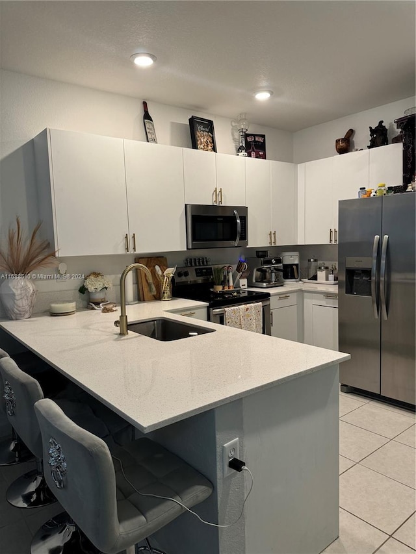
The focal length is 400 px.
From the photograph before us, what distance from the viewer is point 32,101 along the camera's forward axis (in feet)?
10.2

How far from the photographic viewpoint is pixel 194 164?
365 centimetres

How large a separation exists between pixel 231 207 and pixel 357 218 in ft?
3.83

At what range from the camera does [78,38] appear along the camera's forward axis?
2.50 meters

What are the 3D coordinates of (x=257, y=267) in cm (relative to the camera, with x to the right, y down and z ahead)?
(55, -11, 447)

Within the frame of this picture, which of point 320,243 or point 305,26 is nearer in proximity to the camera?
point 305,26

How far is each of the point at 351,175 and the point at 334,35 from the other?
1.74 metres

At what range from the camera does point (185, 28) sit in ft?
7.88

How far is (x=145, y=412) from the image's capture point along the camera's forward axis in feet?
4.35

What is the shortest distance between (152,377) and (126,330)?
79 cm

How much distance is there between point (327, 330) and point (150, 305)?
1852 millimetres

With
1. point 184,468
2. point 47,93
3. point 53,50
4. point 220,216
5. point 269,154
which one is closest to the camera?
point 184,468

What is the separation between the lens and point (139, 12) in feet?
7.27

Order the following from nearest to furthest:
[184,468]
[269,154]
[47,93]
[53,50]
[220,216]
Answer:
[184,468] < [53,50] < [47,93] < [220,216] < [269,154]

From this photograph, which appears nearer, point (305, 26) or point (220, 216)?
point (305, 26)

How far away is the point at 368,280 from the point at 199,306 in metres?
1.48

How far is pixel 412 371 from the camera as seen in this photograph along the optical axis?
323 centimetres

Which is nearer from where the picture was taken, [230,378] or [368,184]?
[230,378]

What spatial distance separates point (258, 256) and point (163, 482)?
3.30 metres

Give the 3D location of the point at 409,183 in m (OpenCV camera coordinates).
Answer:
(1.74, -0.81, 3.48)

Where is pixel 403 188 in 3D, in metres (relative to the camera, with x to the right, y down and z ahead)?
(1.65, -0.75, 3.40)

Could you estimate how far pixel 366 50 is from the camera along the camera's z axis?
2.77 meters

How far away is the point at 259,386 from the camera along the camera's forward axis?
1514mm
